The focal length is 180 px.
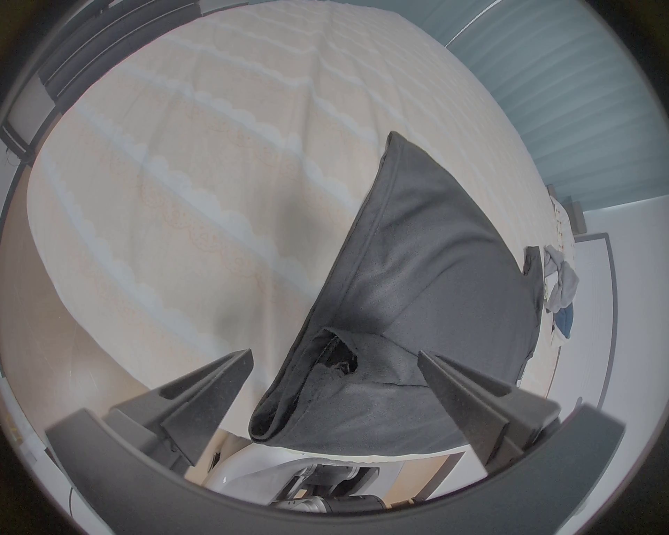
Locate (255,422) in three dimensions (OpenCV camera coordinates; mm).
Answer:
(-58, 116, 103)

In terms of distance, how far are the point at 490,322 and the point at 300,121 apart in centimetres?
34.2

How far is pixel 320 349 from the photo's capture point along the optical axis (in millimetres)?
116

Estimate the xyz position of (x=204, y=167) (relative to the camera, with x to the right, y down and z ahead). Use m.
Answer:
(-0.097, -0.076, 0.107)

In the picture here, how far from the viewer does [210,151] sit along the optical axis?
10.9 cm

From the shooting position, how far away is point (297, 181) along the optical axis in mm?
132

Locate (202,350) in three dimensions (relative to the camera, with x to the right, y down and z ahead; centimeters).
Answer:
(-8.8, 5.6, 9.9)

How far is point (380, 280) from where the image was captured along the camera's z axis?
0.14 m

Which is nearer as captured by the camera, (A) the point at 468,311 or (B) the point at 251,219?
(B) the point at 251,219

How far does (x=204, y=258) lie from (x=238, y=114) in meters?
0.13

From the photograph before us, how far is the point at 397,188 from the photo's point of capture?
0.16 metres

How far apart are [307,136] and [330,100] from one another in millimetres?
65

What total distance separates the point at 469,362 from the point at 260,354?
0.805 feet

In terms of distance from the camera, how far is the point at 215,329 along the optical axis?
0.342 ft

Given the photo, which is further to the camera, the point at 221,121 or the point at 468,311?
the point at 468,311

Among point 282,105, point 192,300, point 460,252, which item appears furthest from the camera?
point 460,252

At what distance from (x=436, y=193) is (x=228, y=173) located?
0.655ft

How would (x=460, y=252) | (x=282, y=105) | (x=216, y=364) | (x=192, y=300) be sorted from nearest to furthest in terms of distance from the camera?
(x=216, y=364), (x=192, y=300), (x=282, y=105), (x=460, y=252)

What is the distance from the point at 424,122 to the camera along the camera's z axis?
200 millimetres

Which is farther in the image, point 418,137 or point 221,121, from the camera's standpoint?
point 418,137

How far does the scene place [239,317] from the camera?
0.11m

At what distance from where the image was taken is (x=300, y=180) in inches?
5.23

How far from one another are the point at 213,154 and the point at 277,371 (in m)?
0.17
